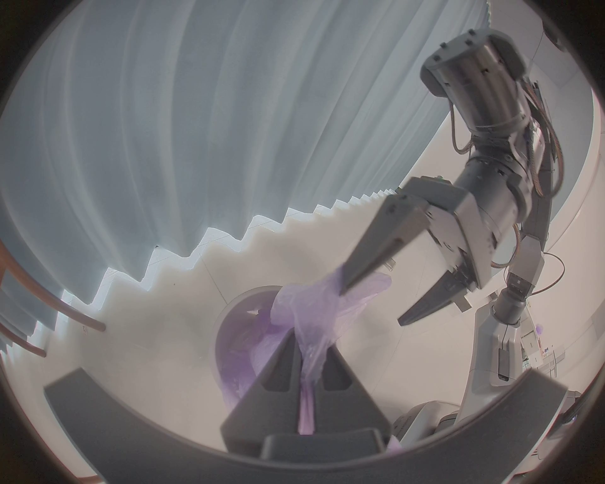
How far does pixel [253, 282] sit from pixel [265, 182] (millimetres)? 373
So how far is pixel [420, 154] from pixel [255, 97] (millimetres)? 1940
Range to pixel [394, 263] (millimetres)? 918
